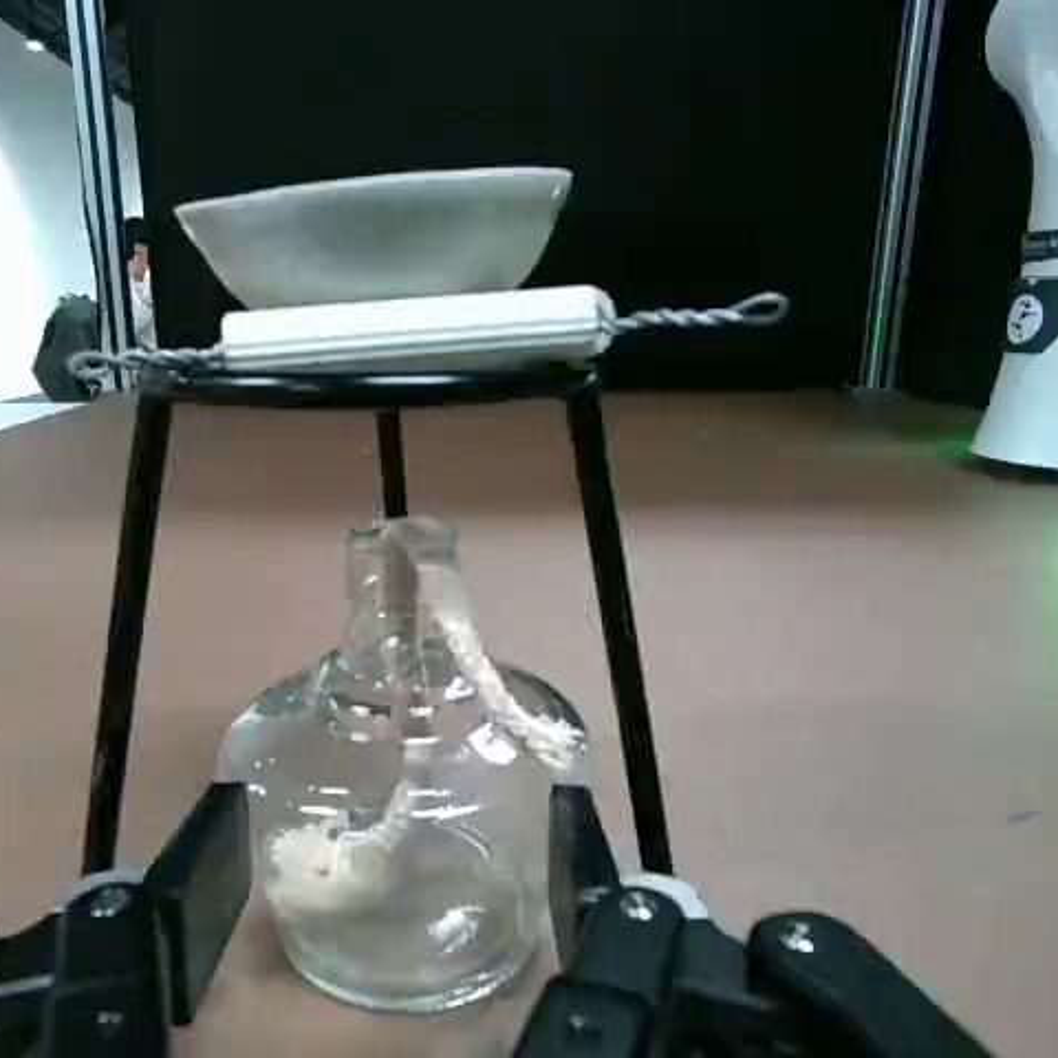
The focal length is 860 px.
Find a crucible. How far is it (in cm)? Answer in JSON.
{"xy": [371, 230], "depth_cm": 11.7}
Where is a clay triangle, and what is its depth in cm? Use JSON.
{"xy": [408, 325], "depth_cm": 11.7}
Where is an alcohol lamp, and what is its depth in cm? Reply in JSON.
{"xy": [400, 805], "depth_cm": 15.4}
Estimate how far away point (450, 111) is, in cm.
119.1
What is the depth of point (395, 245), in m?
0.12
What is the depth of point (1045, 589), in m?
0.41
